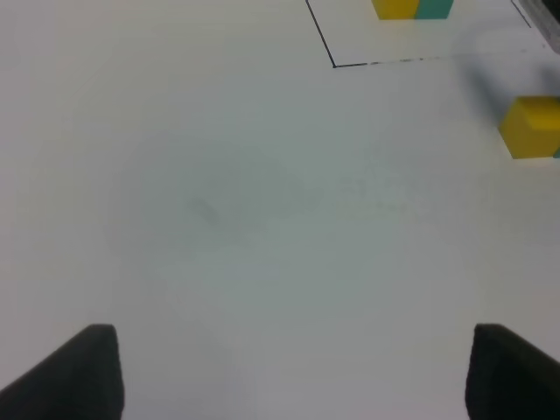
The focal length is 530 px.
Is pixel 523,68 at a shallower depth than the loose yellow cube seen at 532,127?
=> No
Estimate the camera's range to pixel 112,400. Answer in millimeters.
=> Approximately 100 millimeters
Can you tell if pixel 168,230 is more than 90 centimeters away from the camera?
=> No
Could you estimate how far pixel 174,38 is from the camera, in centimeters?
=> Approximately 51.4 centimeters
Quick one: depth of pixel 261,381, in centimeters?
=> Approximately 33.4 centimeters
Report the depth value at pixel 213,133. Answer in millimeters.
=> Approximately 450 millimeters
